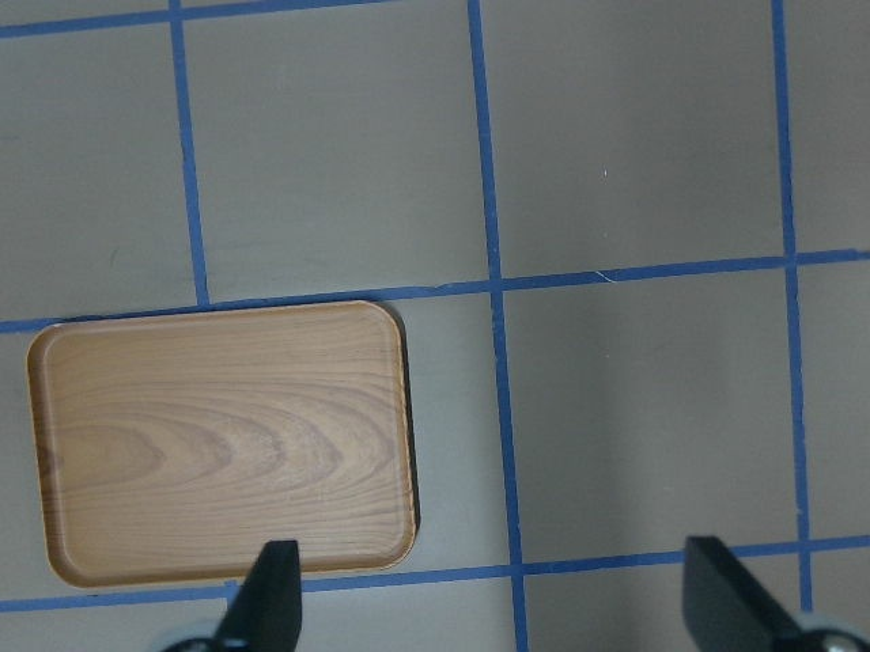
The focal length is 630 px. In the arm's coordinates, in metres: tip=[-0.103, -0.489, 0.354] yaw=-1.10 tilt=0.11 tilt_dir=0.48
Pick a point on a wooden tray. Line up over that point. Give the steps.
Wooden tray: at (207, 435)
Spot straight below the gripper: (458, 396)
Error right in the picture ≈ -0.212 m
Error up in the picture ≈ -0.028 m
Picture right, in the arm's axes = (cos(yaw), sin(yaw)) = (cos(-1.10), sin(-1.10)) = (0.454, -0.891)
Picture up, in the arm's axes = (-sin(yaw), cos(yaw)) = (0.891, 0.454)
Move = error right × picture right + error up × picture up = -0.212 × (0.454, -0.891) + (-0.028) × (0.891, 0.454) = (-0.121, 0.176) m
Goal = tip + move = (-0.103, -0.489) + (-0.121, 0.176) = (-0.224, -0.313) m
Distance to move = √((-0.121)² + 0.176²) = 0.214 m
Lined up to begin with (within 0.02 m)? 0.214 ≥ 0.02, so no
